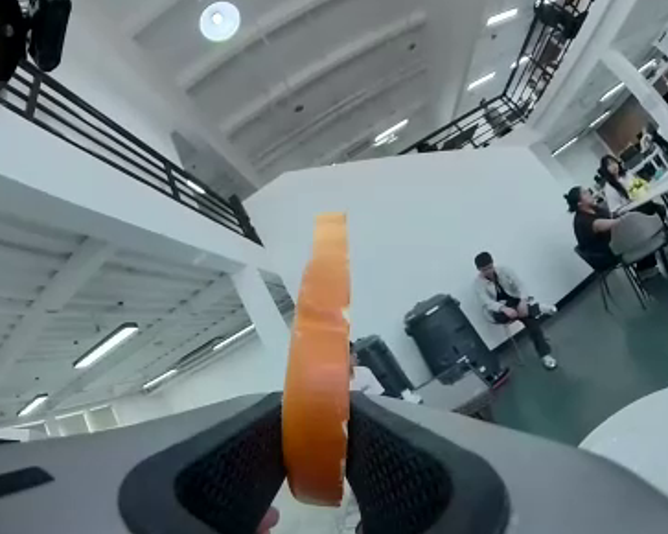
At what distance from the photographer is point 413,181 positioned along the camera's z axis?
11.472ft

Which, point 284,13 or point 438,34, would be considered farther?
point 438,34

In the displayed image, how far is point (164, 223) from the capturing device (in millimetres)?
1732

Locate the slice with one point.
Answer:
(317, 350)

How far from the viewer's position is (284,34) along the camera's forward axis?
4215 millimetres

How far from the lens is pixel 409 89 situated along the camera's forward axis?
7210 millimetres

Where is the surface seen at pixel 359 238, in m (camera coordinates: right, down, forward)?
(0.320, -0.352, 3.432)

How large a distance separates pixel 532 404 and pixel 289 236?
10.434ft

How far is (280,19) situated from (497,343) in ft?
19.612

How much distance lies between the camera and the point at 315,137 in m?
7.070

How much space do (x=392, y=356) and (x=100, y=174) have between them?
2.862m

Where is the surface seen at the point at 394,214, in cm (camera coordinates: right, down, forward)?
(76.3, -65.2, 342.7)

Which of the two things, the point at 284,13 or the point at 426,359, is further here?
the point at 284,13

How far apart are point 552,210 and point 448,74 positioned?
5.293 m

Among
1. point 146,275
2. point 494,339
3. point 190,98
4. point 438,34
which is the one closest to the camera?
point 146,275

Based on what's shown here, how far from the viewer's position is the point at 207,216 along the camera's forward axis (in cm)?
277.3

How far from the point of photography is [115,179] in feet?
4.644

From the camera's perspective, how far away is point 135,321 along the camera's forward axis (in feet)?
9.545
